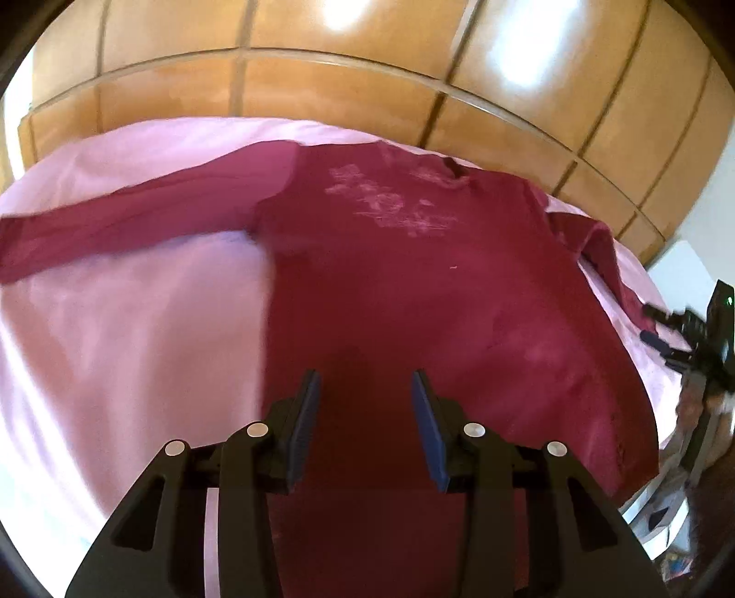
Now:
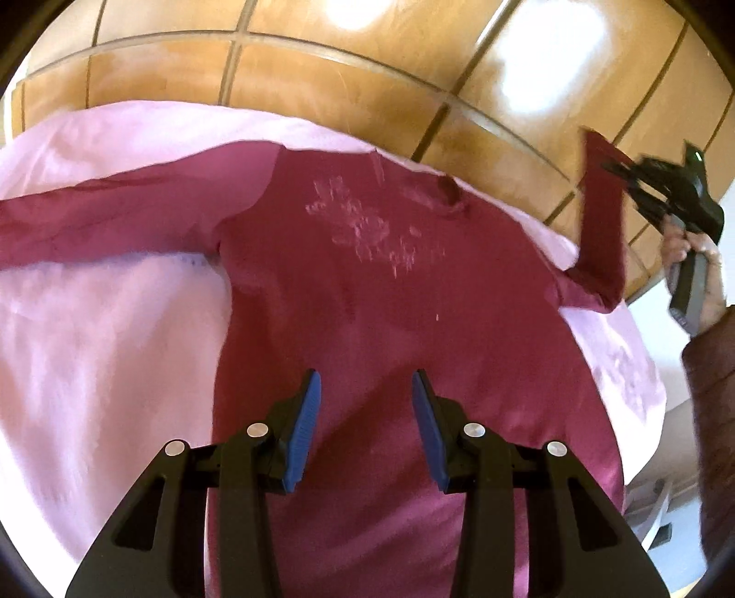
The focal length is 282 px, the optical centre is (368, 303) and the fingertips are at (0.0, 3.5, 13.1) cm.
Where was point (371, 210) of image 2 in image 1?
[385, 188]
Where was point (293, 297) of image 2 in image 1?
[326, 260]
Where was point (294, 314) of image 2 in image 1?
[329, 274]
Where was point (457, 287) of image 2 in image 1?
[467, 243]
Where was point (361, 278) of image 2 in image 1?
[383, 242]
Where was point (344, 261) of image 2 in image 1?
[367, 229]
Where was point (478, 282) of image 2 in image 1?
[487, 239]
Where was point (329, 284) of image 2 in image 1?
[355, 248]
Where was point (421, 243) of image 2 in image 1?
[433, 211]
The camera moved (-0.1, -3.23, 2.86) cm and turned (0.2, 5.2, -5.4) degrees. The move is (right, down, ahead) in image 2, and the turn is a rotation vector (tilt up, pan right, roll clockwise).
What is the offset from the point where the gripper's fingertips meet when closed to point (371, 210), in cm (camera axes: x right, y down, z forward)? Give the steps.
In image 1: (385, 188)
Lens distortion: too large to triangulate
Estimated depth ≈ 26.1 cm
Right of the camera ≈ 0.2 cm
Down from the camera ≈ -8.9 cm
Offset = (right, down, depth) - fingertips = (0.2, -8.9, 26.1) - (0.0, 3.5, 13.1) = (0.2, -12.4, 13.0) cm
Between the fingers? no
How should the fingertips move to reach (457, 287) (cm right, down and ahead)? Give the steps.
In image 1: (467, 243)
Lens distortion: too large to triangulate
Estimated depth ≈ 24.0 cm
Right of the camera ≈ 7.8 cm
Down from the camera ≈ -1.4 cm
Offset = (right, down, depth) - fingertips = (7.8, -1.4, 24.0) - (0.0, 3.5, 13.1) = (7.8, -4.9, 10.9) cm
Between the fingers? no
